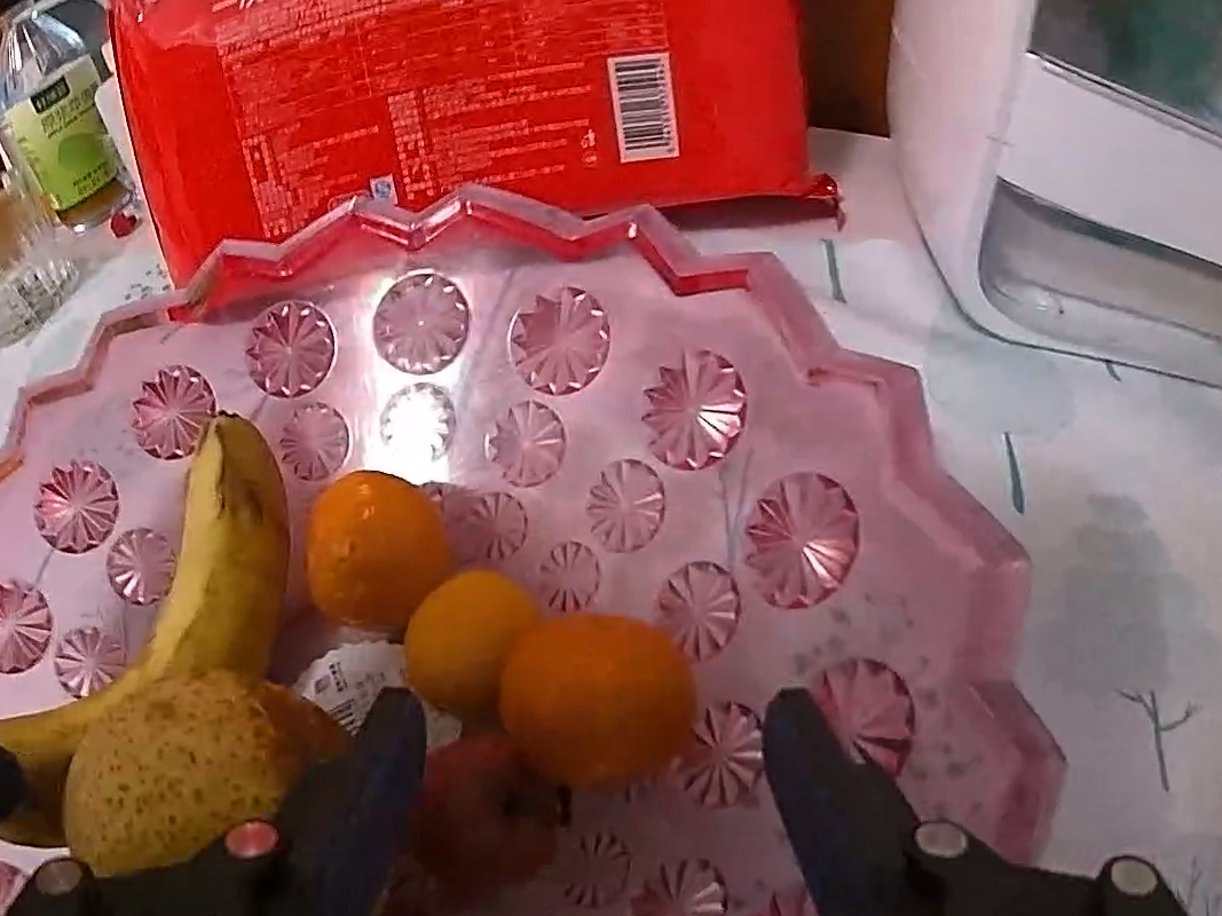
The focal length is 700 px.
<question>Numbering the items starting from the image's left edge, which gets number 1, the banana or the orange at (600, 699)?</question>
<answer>The banana</answer>
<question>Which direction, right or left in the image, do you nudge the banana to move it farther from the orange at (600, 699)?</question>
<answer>Left</answer>
